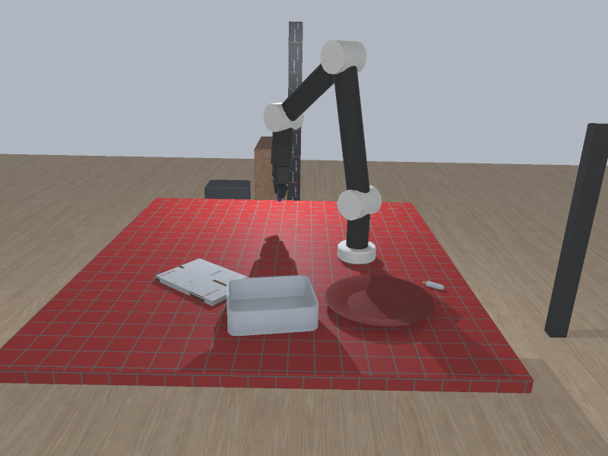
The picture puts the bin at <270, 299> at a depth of 106 cm.
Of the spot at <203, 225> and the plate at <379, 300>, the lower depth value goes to the plate at <379, 300>.
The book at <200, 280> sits 112 cm from the camera.
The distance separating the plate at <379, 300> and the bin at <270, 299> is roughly 24 cm.
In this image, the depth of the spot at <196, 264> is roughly 121 cm.
